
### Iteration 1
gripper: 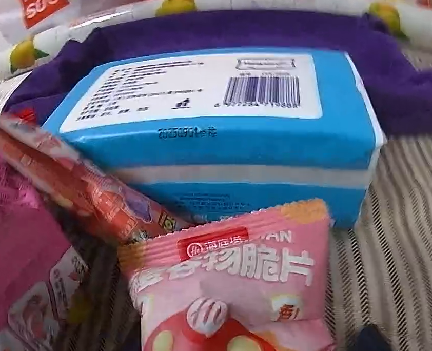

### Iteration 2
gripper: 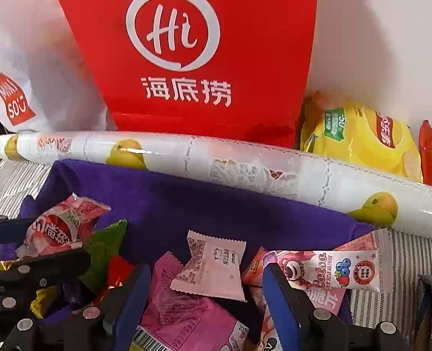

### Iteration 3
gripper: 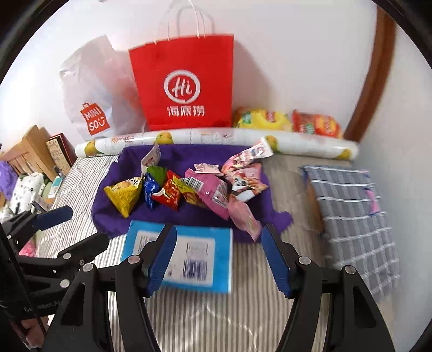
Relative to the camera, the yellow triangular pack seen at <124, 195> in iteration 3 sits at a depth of 272 mm.
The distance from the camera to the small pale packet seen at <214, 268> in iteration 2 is 163 mm.
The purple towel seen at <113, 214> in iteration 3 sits 277 mm from the camera.
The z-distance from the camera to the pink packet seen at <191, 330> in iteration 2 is 112 mm.
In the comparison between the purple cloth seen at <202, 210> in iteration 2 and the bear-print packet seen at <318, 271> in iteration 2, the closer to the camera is the bear-print packet.
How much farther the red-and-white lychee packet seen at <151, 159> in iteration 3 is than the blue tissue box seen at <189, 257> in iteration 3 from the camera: 121 mm.
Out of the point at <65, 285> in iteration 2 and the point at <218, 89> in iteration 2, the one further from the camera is the point at <218, 89> in iteration 2.
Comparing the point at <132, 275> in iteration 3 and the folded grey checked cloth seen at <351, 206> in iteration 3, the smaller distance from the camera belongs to the point at <132, 275> in iteration 3.
